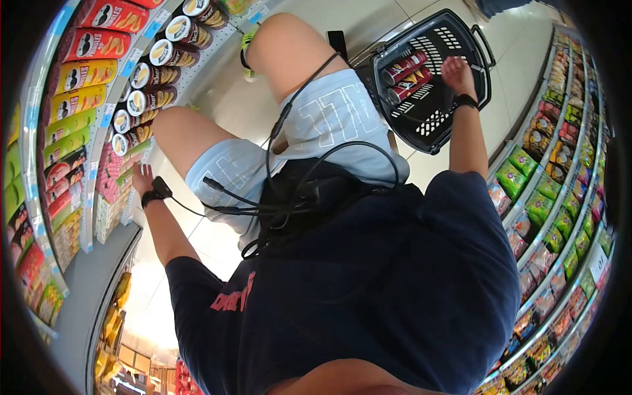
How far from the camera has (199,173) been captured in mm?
345

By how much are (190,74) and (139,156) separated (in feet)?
1.340

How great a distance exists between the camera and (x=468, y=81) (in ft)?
1.107

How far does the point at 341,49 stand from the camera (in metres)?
0.708

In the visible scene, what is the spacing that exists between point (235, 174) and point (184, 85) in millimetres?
543

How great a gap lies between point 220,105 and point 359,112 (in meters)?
0.653

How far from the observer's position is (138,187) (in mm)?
429

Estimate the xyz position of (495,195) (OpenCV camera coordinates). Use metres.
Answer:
(1.408, 0.052, 1.070)

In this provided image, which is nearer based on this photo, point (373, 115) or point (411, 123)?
point (373, 115)

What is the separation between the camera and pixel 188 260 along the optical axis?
1.086 feet

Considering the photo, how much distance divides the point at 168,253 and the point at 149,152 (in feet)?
2.037

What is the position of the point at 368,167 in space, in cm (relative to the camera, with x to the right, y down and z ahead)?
(9.7, -3.7, 34.0)

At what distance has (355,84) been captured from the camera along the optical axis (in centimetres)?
30.1

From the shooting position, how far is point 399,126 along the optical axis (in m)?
0.724

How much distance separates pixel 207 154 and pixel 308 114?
7.96 inches

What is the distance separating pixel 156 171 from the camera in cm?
76.3

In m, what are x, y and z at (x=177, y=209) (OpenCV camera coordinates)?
(-0.894, 0.137, 1.121)

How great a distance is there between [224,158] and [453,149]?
0.464 m

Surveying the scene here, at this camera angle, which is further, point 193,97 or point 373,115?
point 193,97

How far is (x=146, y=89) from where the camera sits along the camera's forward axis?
0.413 m
